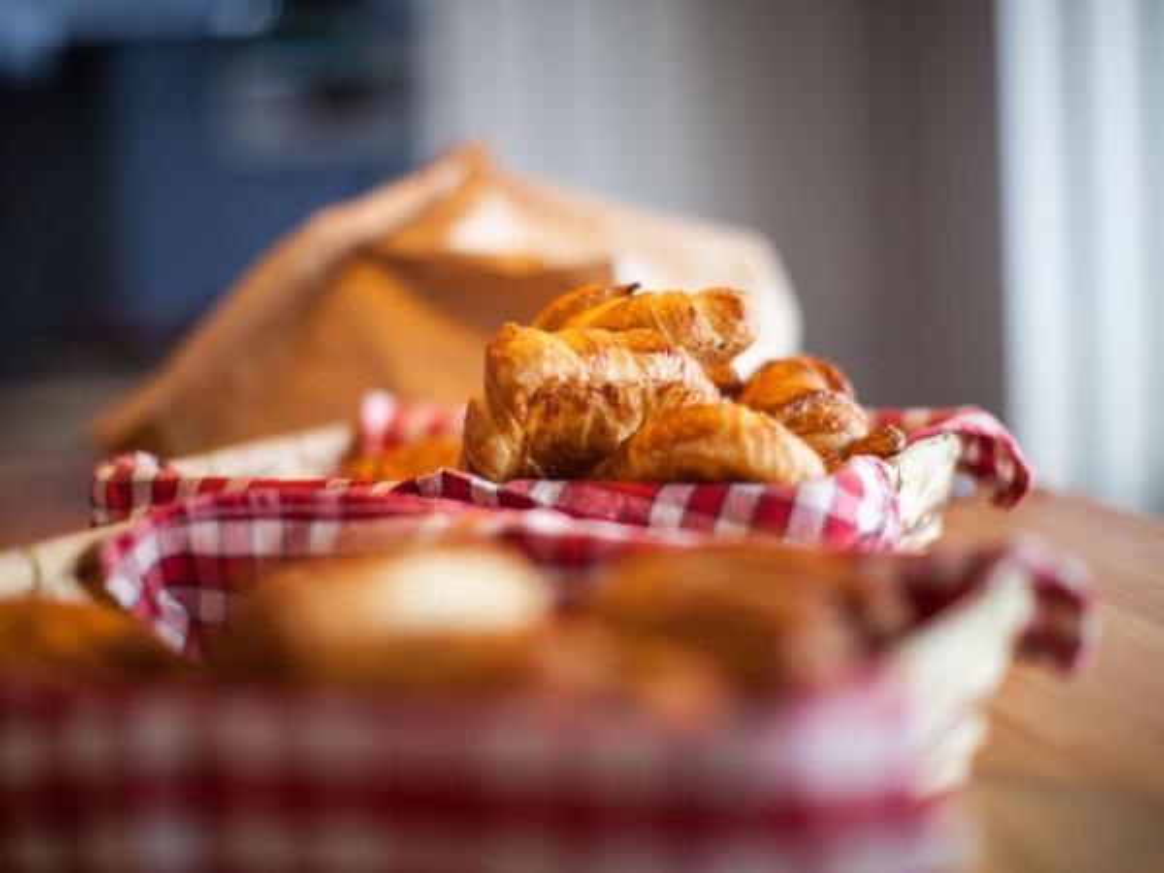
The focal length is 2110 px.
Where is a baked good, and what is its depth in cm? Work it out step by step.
Position in the image: (392, 621)
Edge pixels: (226, 637), (548, 610)
Apparent size = sqrt((548 - 226)**2 + (637 - 610)**2) = 323 px
Physical size ~ 7.3 cm
Distance = focal length * physical size / apparent size = 2110 * 7.3 / 323 = 47.7 cm
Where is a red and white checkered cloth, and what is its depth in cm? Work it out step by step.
Position in the image: (668, 509)
Edge pixels: (94, 478), (1025, 485)
Apparent size = sqrt((1025 - 94)**2 + (485 - 478)**2) = 931 px
Physical size ~ 28.4 cm
Distance = focal length * physical size / apparent size = 2110 * 28.4 / 931 = 64.4 cm
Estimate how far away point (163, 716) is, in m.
0.464
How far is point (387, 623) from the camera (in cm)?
47.3
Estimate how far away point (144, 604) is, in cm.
60.3
